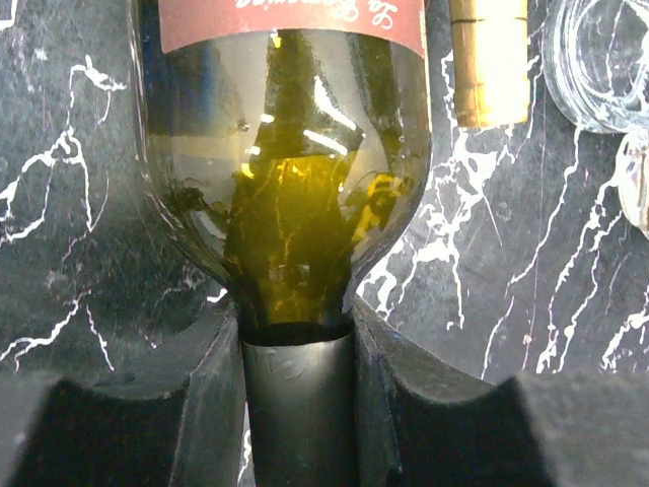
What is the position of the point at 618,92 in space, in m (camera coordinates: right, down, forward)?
(0.163, -0.083, 0.249)

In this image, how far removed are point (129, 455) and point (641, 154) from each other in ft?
1.036

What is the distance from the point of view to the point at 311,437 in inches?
4.12

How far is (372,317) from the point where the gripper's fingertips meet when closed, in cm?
3.9

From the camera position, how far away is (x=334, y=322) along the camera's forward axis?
109 millimetres

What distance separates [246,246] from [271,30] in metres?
0.044

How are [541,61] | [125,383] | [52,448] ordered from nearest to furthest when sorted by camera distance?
[52,448]
[125,383]
[541,61]

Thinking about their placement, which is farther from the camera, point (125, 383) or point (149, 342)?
point (149, 342)

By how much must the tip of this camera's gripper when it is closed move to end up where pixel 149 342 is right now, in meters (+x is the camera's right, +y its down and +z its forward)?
(-0.069, 0.026, 0.044)

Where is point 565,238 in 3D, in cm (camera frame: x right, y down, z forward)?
(14.2, -0.3, 26.5)

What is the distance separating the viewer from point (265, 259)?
0.098 meters

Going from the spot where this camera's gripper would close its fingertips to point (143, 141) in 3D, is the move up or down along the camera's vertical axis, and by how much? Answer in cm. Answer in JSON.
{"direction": "up", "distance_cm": 4.3}

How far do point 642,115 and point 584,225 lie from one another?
6.6cm

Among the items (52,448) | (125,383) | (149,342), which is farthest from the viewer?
(149,342)

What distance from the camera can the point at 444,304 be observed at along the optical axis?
24.3cm

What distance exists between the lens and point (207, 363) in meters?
0.083

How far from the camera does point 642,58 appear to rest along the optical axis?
25.5 centimetres

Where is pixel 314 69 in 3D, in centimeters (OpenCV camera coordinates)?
(-0.2, -3.5, 8.9)

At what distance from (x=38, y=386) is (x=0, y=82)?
0.587 ft

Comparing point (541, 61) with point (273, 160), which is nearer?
point (273, 160)

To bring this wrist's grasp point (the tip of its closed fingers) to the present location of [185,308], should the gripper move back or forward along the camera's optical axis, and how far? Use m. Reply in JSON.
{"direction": "forward", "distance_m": 0.048}

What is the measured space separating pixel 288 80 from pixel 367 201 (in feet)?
0.101

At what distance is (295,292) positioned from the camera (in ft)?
0.334

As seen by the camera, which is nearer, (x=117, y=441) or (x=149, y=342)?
(x=117, y=441)

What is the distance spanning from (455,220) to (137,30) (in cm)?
18.3

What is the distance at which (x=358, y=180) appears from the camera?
96mm

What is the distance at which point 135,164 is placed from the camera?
181mm
